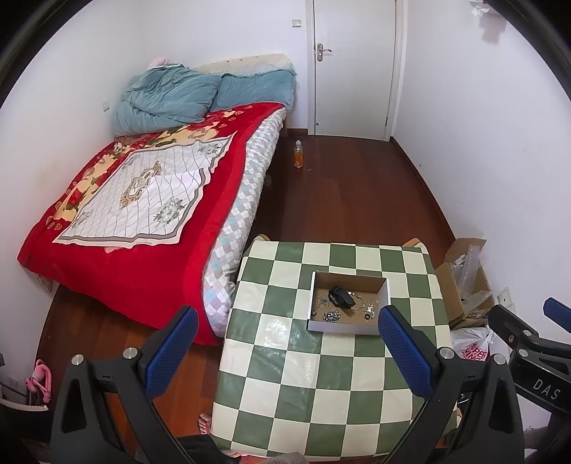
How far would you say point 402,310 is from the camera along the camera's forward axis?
47.7 centimetres

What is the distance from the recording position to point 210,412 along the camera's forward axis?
65.0 centimetres

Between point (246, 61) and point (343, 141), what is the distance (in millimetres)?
1295

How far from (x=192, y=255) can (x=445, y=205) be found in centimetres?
150.9

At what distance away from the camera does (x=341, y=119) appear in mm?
1995

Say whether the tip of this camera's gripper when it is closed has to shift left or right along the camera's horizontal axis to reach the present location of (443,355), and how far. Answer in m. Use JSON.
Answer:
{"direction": "right", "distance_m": 0.062}

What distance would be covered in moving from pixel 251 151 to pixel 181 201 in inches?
17.23

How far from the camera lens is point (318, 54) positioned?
1470 mm

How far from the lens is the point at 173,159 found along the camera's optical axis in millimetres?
996

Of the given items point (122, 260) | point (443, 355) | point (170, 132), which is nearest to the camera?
point (443, 355)

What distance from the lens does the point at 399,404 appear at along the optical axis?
328 millimetres

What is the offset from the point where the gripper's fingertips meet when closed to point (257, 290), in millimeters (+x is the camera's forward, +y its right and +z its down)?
(407, -75, 87)

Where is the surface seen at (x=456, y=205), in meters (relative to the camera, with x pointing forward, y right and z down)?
(1.059, 1.063, -0.229)

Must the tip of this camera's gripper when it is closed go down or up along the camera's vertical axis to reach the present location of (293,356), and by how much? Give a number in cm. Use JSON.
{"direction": "down", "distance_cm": 21.2}

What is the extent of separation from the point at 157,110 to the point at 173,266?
156.3cm

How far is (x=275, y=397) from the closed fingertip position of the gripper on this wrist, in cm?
37.2

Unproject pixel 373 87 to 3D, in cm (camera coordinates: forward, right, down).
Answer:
(165.5, 85.4, -153.7)

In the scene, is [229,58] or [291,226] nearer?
[291,226]

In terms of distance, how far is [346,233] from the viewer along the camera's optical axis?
1.247 metres

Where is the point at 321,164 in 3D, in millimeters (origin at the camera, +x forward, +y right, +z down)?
(1749, 288, -652)

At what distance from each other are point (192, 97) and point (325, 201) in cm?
136.9

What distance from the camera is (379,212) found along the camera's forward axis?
1.353 metres

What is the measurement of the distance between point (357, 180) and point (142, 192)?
1.454 meters

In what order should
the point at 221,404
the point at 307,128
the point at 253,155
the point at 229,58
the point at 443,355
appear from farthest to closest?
the point at 307,128 → the point at 229,58 → the point at 253,155 → the point at 221,404 → the point at 443,355

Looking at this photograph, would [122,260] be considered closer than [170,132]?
Yes

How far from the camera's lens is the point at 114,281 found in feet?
1.752

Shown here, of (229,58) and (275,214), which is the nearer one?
(275,214)
